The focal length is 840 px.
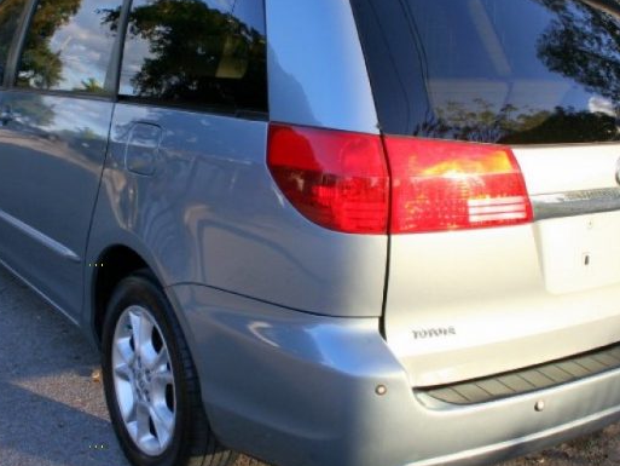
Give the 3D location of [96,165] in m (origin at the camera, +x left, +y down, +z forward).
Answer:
(0.83, -0.26, 3.28)

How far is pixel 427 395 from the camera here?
233cm

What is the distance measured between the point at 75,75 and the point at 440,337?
84.0 inches

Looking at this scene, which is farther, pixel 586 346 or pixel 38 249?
pixel 38 249

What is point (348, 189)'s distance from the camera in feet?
7.42

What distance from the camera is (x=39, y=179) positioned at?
389cm

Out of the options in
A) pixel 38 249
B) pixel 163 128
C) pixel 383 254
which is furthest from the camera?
pixel 38 249

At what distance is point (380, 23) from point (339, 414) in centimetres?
109

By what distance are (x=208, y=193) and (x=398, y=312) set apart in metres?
0.71

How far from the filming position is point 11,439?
11.5ft

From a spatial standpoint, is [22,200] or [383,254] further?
[22,200]

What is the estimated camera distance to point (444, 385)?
7.80 feet

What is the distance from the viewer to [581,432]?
2616 millimetres

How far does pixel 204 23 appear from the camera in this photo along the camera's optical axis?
288cm

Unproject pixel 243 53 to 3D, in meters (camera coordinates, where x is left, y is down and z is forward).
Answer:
(0.21, -0.56, 2.65)

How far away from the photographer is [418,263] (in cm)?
228

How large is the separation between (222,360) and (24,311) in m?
2.74

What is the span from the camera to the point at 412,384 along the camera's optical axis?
2.30m

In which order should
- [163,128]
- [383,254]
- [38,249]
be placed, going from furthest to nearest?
[38,249] > [163,128] > [383,254]

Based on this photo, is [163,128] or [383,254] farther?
[163,128]

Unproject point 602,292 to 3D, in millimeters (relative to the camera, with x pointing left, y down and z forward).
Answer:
(-911, 184, 2615)

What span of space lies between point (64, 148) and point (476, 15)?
1868mm

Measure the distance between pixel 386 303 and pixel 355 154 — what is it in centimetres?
41
